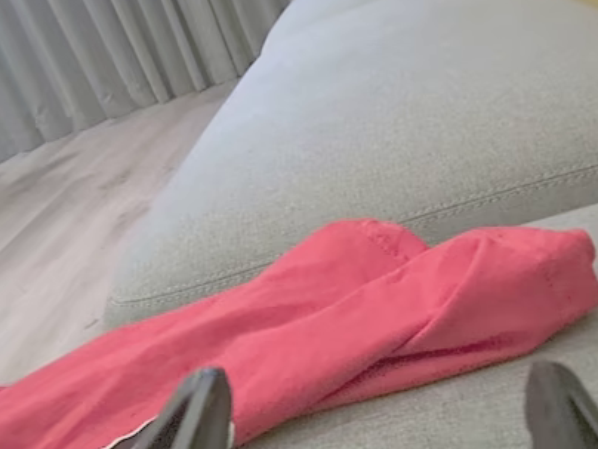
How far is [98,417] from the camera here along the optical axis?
10.57 inches

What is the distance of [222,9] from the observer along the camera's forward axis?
11.763 feet

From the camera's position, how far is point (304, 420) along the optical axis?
10.08 inches

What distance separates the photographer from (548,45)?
28.41 inches

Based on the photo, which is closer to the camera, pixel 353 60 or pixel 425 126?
pixel 425 126

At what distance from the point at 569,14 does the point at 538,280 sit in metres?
0.696

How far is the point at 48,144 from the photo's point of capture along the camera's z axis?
383.4cm

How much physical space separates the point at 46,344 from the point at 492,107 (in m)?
1.138

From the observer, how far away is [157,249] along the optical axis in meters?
0.620

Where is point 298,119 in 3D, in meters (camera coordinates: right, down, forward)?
(0.001, -0.103, 0.760)

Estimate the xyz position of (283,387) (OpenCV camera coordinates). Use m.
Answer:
(-0.006, 0.057, 0.251)

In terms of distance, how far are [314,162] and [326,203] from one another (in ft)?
0.229

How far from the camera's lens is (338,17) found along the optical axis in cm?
142.7

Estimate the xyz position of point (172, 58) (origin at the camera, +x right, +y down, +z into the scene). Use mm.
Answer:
(-589, -769, 3677)

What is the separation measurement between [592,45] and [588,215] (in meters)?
0.383

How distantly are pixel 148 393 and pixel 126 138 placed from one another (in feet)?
9.909

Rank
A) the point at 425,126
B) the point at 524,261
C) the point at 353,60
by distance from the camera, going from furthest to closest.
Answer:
1. the point at 353,60
2. the point at 425,126
3. the point at 524,261

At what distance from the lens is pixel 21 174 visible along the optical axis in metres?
3.250

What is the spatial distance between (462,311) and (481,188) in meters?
0.295

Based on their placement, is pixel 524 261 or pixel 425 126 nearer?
pixel 524 261

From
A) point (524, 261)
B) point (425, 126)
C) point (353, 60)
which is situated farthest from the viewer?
point (353, 60)

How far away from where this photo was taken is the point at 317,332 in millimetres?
271
